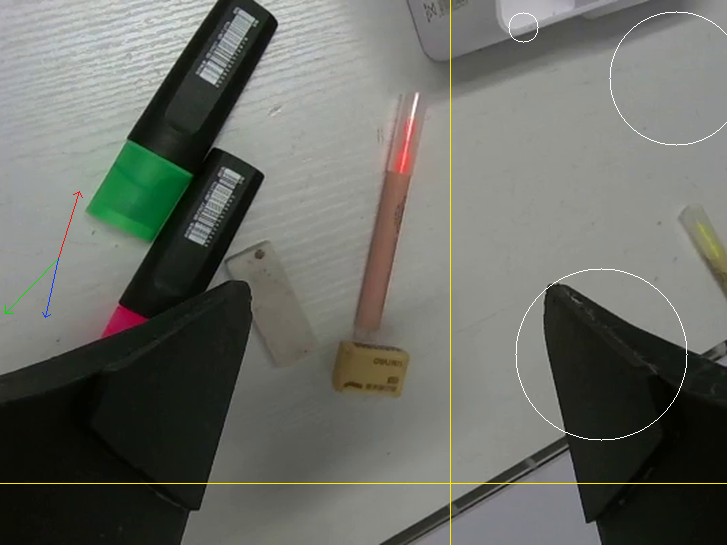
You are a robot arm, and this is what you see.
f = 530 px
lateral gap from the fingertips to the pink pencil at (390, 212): left by 0.6 cm
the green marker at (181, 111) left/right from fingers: left by 8.4 cm
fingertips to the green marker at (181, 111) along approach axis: 8.3 cm
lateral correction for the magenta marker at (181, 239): left
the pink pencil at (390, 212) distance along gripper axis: 8.4 cm
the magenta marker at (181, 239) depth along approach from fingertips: 4.9 cm
